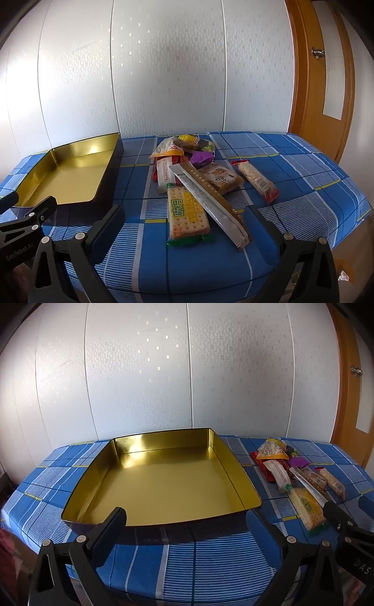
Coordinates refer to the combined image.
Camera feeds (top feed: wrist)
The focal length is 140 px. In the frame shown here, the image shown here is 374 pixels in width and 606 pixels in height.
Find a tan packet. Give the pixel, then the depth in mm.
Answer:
[221, 178], 241 mm

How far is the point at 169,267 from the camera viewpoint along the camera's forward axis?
0.445ft

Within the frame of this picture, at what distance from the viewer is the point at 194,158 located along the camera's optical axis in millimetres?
292

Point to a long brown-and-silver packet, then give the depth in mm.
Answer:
[210,202], 195 mm

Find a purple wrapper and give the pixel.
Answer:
(201, 157)

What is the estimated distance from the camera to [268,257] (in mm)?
59

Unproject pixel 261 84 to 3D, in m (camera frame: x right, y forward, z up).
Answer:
(0.301, 0.449, 0.308)

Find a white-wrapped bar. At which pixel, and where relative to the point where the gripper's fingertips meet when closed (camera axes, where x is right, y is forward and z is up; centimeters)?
(164, 177), offset (-3.7, 12.9, 1.0)

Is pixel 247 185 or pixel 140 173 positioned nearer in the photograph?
pixel 247 185

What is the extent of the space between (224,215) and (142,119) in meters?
0.427

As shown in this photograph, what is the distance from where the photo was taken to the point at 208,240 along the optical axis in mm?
168

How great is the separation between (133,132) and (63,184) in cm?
31.5

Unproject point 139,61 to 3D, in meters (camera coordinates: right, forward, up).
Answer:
(-0.147, 0.368, 0.333)

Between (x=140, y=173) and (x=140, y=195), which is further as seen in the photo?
(x=140, y=173)

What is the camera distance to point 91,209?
16.3 cm

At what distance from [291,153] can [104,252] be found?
484mm

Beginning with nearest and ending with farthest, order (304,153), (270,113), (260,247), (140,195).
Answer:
(260,247) < (140,195) < (304,153) < (270,113)

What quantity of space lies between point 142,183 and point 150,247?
0.135 meters

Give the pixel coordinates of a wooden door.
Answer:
[322,81]

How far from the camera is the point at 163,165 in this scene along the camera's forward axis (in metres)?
0.281

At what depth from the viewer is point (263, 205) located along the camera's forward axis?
0.211 metres

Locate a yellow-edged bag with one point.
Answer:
(168,149)

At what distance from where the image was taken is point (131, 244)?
6.36 inches
